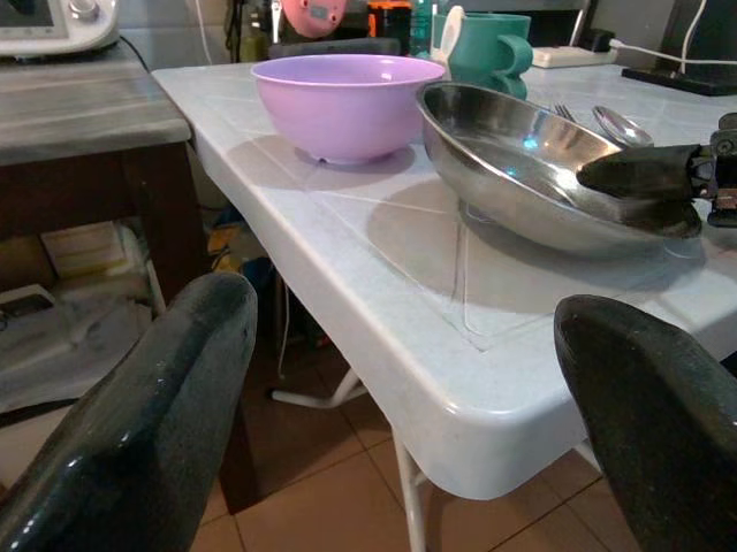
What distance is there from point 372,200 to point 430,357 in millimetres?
147

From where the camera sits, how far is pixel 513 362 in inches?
6.71

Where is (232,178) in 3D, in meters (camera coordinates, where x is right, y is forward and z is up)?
(-0.111, 0.366, 0.073)

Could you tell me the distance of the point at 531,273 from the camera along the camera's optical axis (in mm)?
225

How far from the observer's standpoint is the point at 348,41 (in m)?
0.703

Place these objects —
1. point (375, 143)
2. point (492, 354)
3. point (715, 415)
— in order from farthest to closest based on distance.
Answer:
point (375, 143) > point (492, 354) > point (715, 415)

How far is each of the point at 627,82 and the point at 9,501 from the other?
81.3 centimetres

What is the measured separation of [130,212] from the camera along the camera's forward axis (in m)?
0.485

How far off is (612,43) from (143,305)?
1.022 meters

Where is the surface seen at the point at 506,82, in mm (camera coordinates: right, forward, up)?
(103, 366, 148)

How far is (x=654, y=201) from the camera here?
10.61 inches

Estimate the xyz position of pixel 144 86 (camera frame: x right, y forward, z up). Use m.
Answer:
(-0.284, 0.578, 0.229)

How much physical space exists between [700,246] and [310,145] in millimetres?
248

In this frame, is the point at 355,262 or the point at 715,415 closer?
the point at 715,415

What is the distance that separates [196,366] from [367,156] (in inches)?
11.36

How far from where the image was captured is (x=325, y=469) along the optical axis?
0.927 meters

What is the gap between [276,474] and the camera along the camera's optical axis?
36.11 inches

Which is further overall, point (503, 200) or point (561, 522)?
point (561, 522)

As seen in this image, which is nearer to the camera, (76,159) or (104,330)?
(76,159)

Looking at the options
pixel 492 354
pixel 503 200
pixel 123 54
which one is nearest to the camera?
pixel 492 354

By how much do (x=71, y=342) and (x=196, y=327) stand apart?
0.932 metres

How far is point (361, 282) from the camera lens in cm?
22.0

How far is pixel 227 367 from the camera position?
0.082 metres
